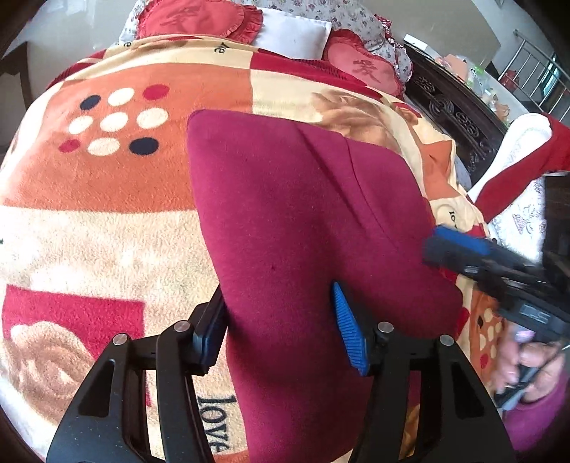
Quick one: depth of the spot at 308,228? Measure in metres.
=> Close to 0.123 metres.
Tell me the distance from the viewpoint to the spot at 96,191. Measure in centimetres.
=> That's 15.0 centimetres.
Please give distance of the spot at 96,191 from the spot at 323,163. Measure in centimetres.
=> That's roughly 20.7 centimetres.
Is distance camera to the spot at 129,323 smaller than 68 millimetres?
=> no
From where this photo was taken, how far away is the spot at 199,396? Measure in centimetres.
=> It's about 11.4 centimetres away.
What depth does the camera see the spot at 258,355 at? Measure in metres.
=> Its depth is about 0.091 metres.
